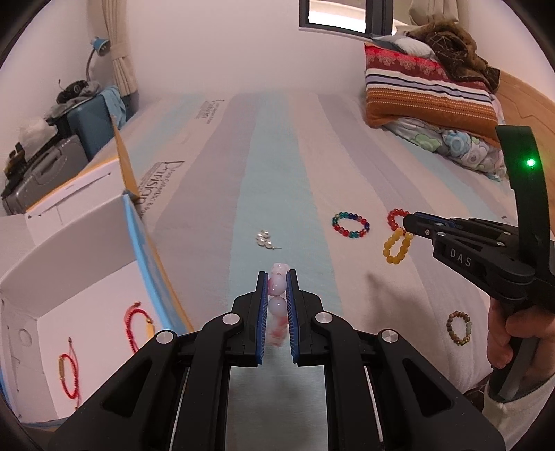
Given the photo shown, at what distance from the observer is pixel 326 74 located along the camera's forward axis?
934 millimetres

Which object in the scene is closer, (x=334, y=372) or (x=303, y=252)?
(x=334, y=372)

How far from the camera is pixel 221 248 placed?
0.319 metres

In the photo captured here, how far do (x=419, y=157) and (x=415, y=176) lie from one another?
196mm

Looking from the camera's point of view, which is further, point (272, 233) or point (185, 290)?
point (272, 233)

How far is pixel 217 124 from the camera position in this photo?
73.2cm

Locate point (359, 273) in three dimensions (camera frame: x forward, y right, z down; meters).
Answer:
(0.292, 0.123, 0.066)

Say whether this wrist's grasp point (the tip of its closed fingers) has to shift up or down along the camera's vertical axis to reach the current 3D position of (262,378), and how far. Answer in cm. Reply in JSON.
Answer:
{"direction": "down", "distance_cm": 13.4}

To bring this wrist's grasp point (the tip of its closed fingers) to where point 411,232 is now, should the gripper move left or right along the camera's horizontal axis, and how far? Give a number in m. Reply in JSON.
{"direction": "right", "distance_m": 0.135}

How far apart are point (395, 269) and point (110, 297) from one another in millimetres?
447

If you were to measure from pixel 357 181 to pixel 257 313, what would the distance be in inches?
18.05

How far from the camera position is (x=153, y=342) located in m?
0.060

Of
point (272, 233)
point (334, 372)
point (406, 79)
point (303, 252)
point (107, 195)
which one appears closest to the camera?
point (334, 372)

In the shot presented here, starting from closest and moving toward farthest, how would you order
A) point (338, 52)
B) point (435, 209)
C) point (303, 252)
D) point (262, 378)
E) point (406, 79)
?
point (262, 378) < point (303, 252) < point (435, 209) < point (406, 79) < point (338, 52)

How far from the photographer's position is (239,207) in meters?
0.389

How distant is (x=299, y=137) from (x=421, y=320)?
1.985ft

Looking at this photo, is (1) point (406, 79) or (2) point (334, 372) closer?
(2) point (334, 372)

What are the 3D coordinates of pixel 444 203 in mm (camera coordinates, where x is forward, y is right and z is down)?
(425, 437, -65)

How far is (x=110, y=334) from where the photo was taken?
20.4 centimetres

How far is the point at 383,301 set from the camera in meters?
0.259

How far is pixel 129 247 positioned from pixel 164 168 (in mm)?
316

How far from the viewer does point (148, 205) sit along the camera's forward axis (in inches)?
15.59

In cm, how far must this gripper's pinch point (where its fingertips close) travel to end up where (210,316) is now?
16.2

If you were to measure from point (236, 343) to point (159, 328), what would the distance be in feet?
0.737

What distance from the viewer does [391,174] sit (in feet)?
1.664

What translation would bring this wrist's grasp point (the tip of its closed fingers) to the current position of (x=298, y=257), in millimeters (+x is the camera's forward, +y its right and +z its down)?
(181, 34, 8)

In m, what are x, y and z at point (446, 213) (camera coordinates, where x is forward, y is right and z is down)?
(0.395, 0.413, -0.035)
